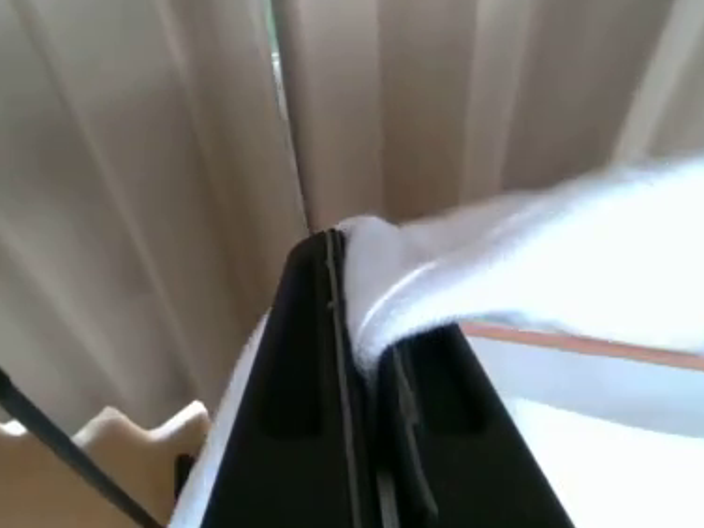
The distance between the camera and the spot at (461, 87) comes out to 67.7 centimetres.
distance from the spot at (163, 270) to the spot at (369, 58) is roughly 41.1 centimetres
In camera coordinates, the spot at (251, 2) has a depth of 57.2 centimetres.
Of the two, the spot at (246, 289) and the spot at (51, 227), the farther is the spot at (246, 289).
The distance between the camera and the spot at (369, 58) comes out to 64.5 centimetres.
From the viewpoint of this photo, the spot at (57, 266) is 79.0 centimetres away.
